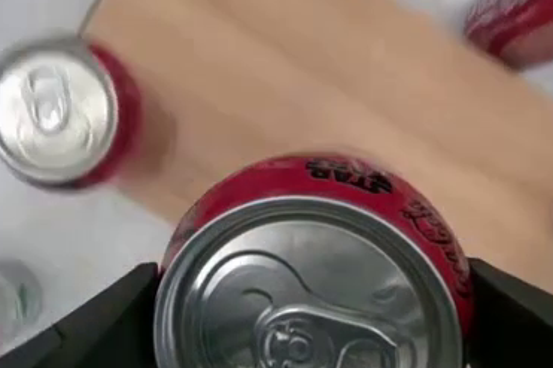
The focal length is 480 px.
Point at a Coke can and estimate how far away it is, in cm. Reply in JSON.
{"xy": [313, 298], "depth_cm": 8.6}
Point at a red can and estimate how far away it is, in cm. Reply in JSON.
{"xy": [61, 108], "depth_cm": 19.0}
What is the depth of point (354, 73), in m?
0.309
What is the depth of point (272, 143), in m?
0.312
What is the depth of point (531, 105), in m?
0.314
